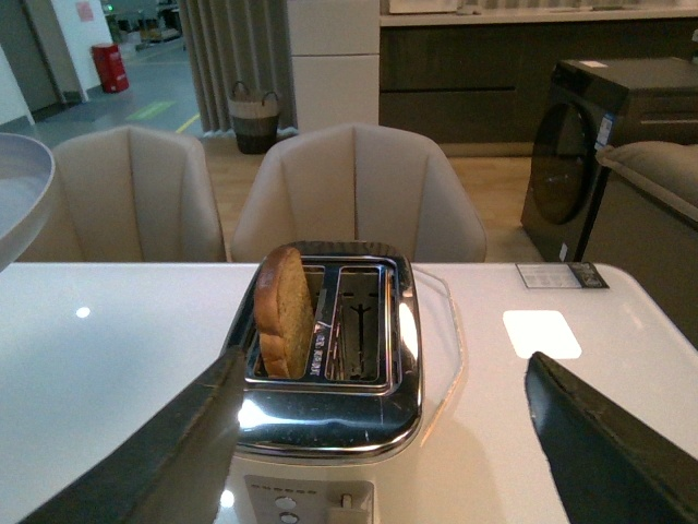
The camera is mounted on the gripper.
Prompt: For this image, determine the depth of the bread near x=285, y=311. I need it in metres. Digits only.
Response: 0.334

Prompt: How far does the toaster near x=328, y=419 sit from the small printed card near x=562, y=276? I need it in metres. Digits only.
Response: 0.595

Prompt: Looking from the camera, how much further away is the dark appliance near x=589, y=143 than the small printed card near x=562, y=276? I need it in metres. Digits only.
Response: 0.941

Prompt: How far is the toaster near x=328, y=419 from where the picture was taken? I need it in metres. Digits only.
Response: 0.270

